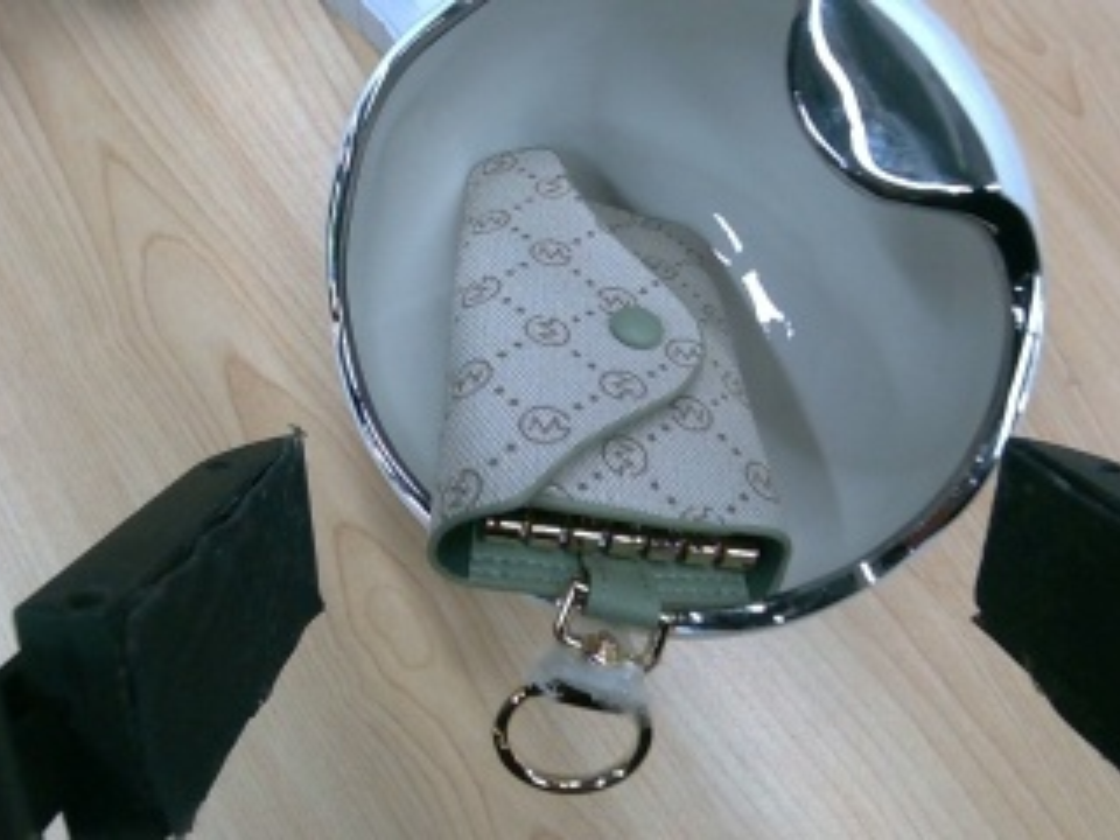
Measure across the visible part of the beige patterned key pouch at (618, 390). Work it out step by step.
Actual span ~ 5.8 cm
Endpoints: (450, 374), (746, 403)
Span in the image = sqrt((746 - 450)**2 + (403 - 374)**2) = 297 px
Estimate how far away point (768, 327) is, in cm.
17.9
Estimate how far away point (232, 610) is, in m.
0.074
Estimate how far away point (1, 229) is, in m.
0.210
